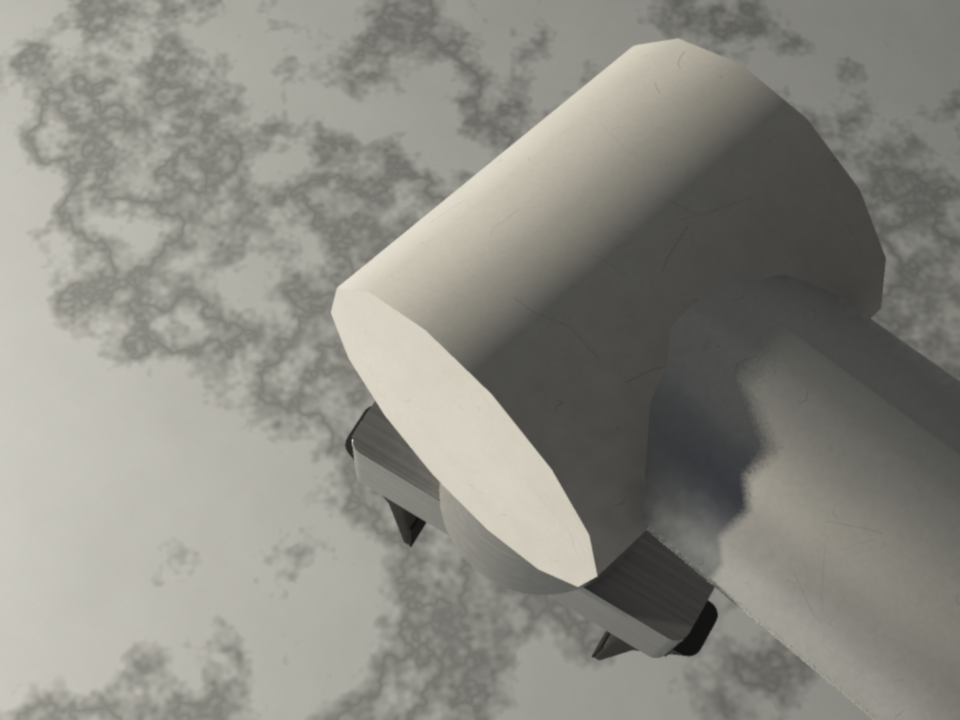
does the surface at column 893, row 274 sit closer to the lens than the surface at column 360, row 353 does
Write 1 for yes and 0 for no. 0
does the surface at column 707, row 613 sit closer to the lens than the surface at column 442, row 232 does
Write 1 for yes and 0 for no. 0
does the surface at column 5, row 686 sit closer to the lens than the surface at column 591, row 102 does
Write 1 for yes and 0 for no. 0
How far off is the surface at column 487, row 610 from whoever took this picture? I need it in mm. 719 millimetres.
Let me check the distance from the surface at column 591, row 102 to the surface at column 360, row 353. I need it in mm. 53 millimetres.
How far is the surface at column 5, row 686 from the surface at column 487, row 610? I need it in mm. 214 millimetres.
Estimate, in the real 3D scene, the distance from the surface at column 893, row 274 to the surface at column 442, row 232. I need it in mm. 595 millimetres.
